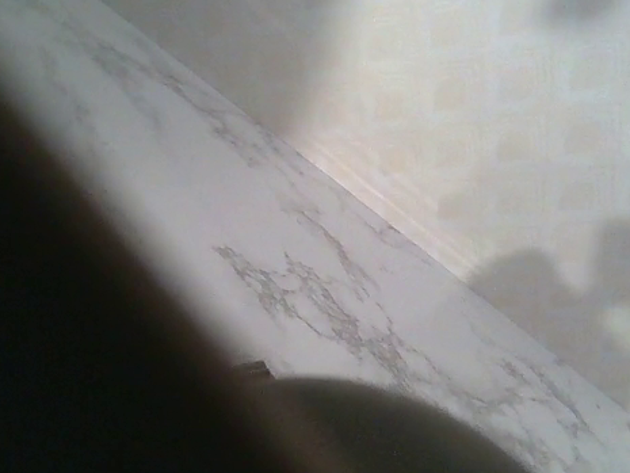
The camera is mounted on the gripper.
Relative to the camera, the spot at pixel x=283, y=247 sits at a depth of 382 mm.
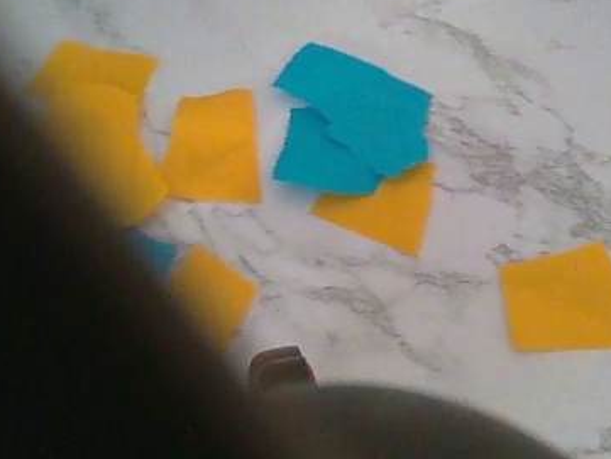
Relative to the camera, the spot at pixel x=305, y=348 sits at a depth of 283 mm.
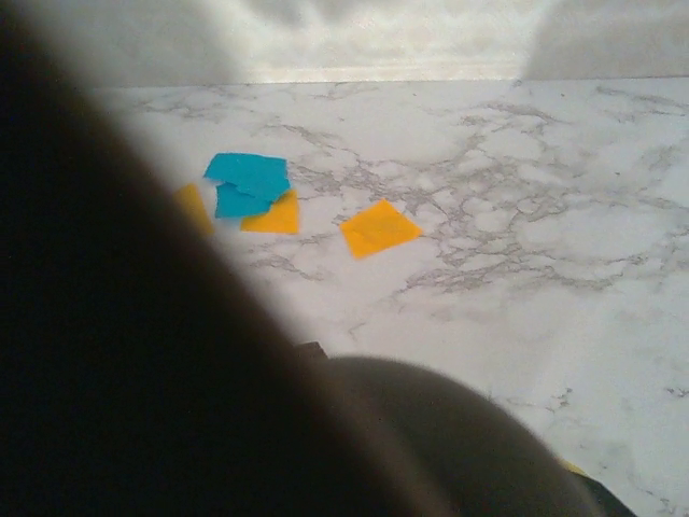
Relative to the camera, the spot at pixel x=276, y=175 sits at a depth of 411 mm.
